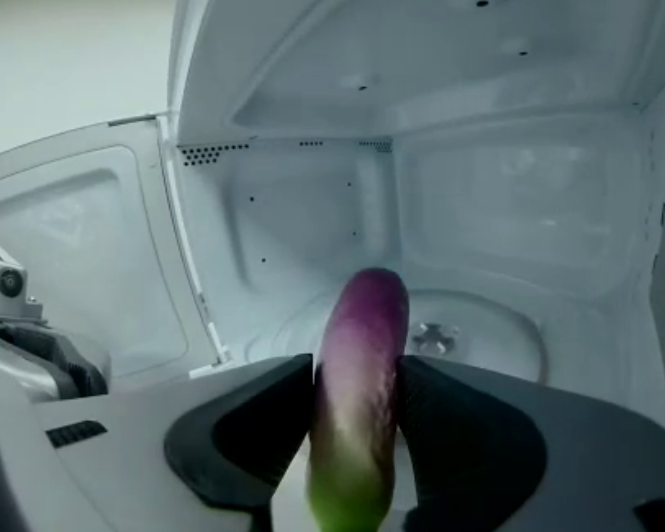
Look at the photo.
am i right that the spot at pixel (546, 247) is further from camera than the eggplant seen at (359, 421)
yes

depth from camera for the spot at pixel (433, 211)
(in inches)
It's 12 inches away.

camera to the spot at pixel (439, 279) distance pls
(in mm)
296 millimetres or so.

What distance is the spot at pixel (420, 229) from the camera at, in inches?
Approximately 13 inches.

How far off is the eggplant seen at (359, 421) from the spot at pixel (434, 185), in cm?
~28 centimetres

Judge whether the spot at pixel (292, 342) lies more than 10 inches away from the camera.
no

